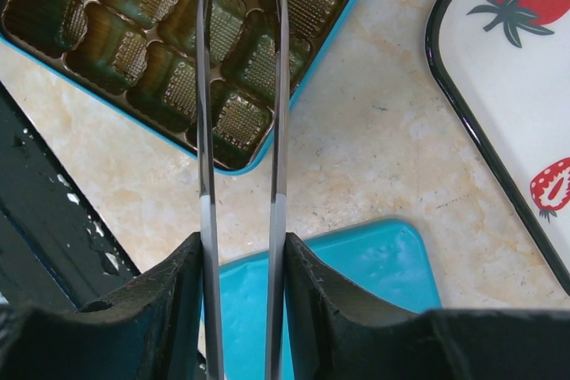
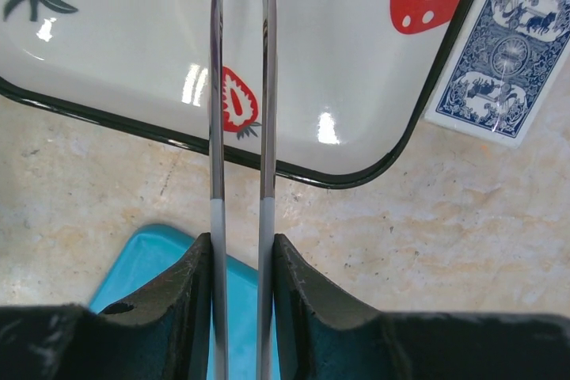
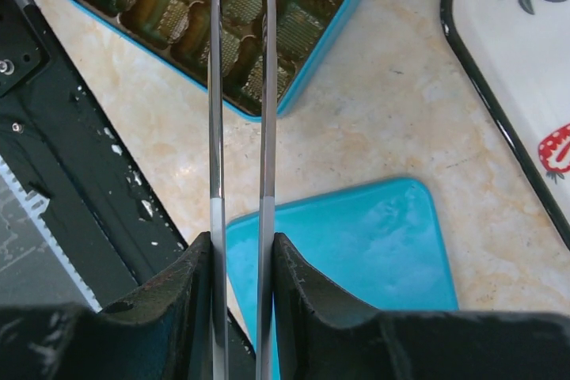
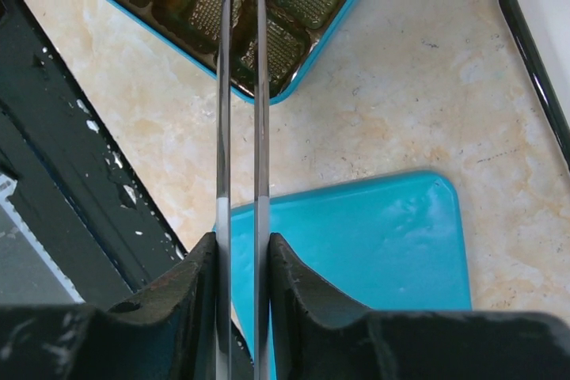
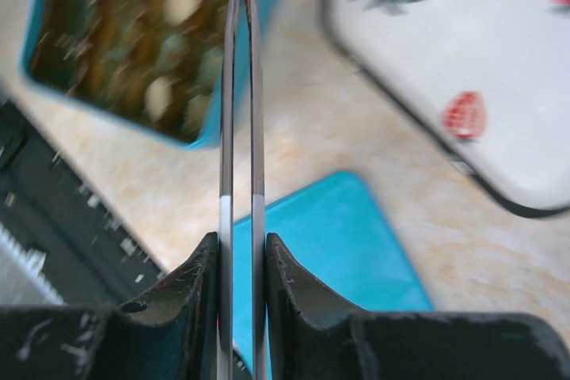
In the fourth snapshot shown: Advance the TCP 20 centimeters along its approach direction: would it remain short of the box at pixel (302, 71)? no
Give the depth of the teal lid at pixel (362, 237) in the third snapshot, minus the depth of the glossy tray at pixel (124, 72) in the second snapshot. 8.8 centimeters
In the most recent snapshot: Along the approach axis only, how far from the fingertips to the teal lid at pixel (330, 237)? 9.0 centimeters
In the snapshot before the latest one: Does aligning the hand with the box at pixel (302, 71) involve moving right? yes
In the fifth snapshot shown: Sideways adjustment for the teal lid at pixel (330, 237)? right by 7.4 centimeters
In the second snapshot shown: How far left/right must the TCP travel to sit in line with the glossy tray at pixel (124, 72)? left by 7.3 centimeters
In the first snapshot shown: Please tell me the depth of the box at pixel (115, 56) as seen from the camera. 23.6 centimeters
